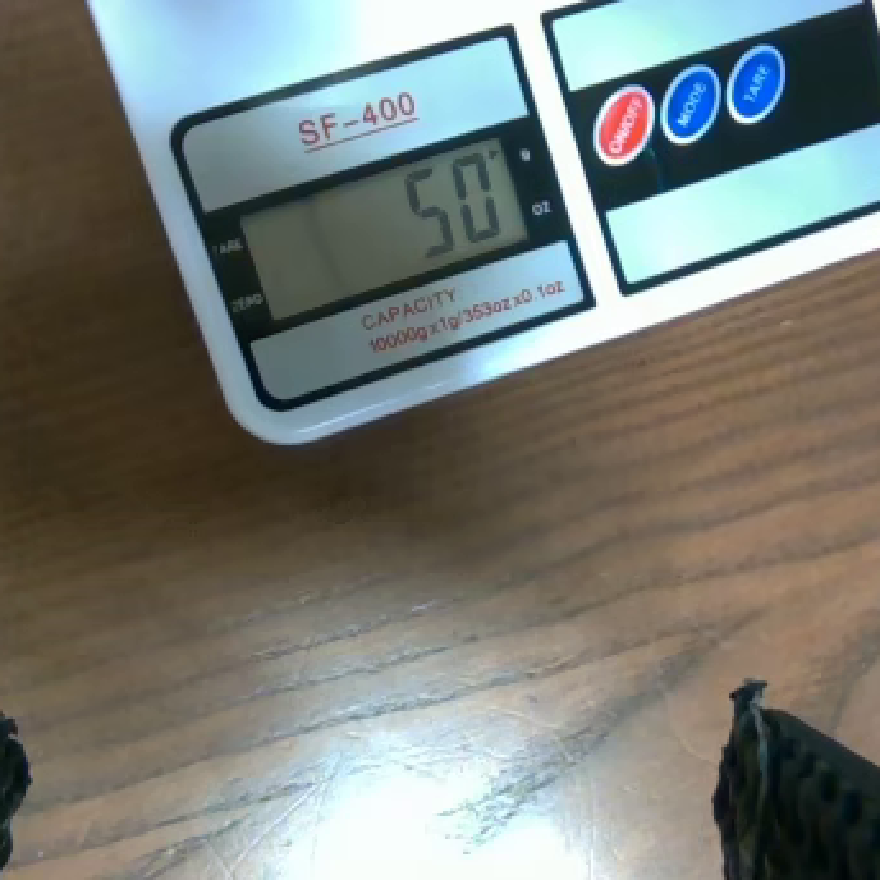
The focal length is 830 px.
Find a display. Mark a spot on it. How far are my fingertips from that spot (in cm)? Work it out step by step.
Where the fingertips would meet: pixel (368, 756), depth ≈ 9.5 cm
Display: pixel (425, 216), depth ≈ 15.4 cm
Ahead = object depth - fingertip depth = 15.4 - 9.5 = 5.9 cm
Right of the fingertips ≈ 1.0 cm
Down from the fingertips ≈ -7.9 cm
Distance = √(ahead² + right² + down²) = √(5.9² + 1.0² + (-7.9)²) = 9.9 cm
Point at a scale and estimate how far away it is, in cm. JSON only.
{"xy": [469, 182], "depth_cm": 15.5}
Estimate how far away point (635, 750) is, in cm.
17.3
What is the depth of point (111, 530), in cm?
16.3
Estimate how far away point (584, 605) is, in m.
0.173
